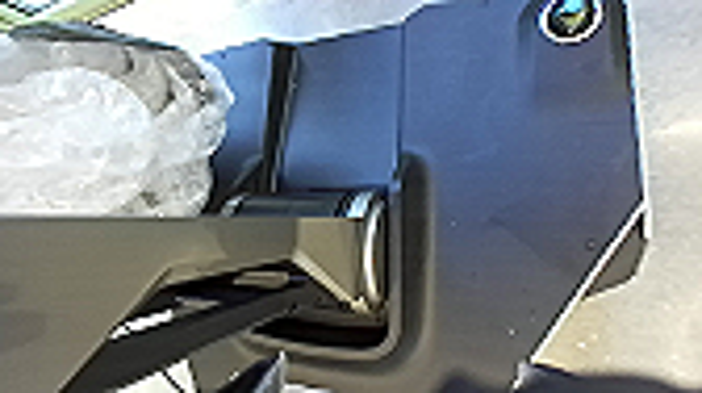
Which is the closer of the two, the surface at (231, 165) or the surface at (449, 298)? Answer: The surface at (449, 298) is in front.
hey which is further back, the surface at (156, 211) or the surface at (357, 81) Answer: The farther one is the surface at (357, 81).
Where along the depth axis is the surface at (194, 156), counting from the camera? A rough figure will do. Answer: Somewhere near 15 in.
